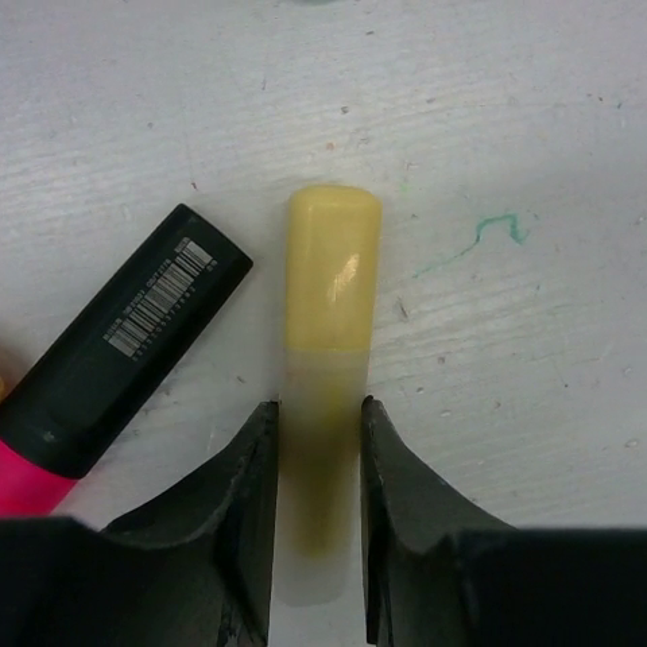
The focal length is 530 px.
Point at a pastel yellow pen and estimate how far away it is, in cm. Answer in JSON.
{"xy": [333, 223], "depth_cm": 12.7}
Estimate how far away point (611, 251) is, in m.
0.158
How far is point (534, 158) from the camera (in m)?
0.149
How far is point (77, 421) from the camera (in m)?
0.128
